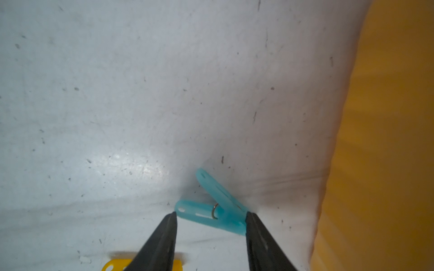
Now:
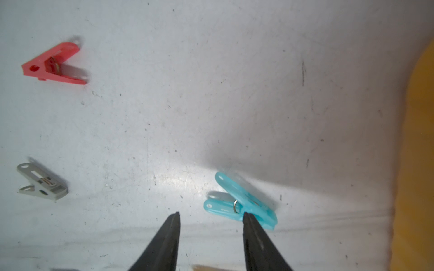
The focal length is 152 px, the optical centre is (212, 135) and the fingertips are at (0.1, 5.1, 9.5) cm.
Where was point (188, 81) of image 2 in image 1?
out of view
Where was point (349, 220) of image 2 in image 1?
[288, 183]
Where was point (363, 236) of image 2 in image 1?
[298, 200]
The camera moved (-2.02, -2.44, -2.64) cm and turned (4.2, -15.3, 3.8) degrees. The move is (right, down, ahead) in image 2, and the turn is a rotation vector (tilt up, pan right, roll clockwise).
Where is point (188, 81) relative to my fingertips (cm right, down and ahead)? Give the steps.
In image 1: out of view, so can't triangulate
Depth by eye ~ 11.4 cm
Right of the camera ~ -1.8 cm
Down from the camera ~ -3.8 cm
From the fingertips = (right, down, depth) - fingertips = (-1.8, -3.8, 11.4) - (0.1, 5.1, 9.5) = (-1.9, -8.9, 1.9) cm
Would the fingertips close on that exact spot? no
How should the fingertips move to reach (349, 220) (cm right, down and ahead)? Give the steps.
In image 1: (288, 183)
Lens distortion: small, but non-square pixels can throw off triangulation
Depth by eye ~ 11.1 cm
Right of the camera ~ 10.1 cm
Down from the camera ~ 5.8 cm
From the fingertips = (right, down, depth) - fingertips = (10.1, 5.8, 11.1) - (0.1, 5.1, 9.5) = (10.0, 0.7, 1.6) cm
Would the fingertips close on that exact spot? no
